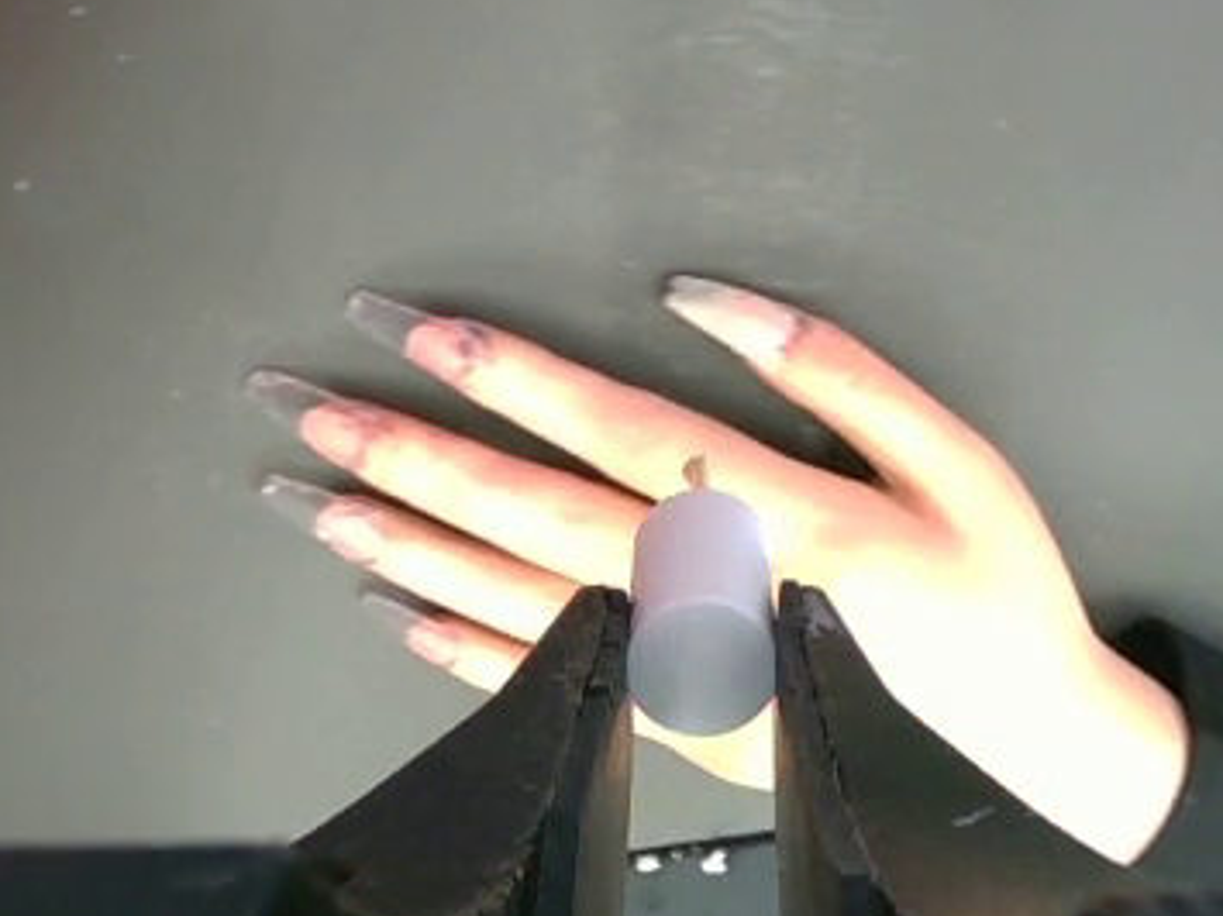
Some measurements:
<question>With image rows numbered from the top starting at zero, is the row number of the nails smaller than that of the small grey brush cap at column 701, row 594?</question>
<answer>Yes</answer>
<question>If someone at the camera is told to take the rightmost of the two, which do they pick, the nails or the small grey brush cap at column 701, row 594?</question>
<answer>The small grey brush cap</answer>
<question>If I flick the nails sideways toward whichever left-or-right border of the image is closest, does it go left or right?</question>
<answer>Left</answer>
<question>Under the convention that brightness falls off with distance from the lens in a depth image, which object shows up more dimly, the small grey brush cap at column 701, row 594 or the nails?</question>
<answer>The nails</answer>
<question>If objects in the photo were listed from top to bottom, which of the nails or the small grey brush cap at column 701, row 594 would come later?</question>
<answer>The small grey brush cap</answer>
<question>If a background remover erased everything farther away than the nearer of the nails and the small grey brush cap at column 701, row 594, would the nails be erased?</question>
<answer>Yes</answer>
